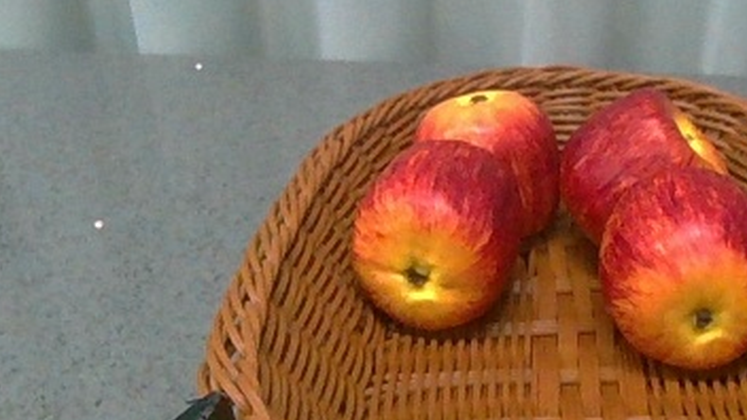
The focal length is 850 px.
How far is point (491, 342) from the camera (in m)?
0.329
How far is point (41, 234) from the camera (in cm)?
42.1
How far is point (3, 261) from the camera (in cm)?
39.7
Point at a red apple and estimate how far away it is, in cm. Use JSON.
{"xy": [506, 121], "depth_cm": 36.2}
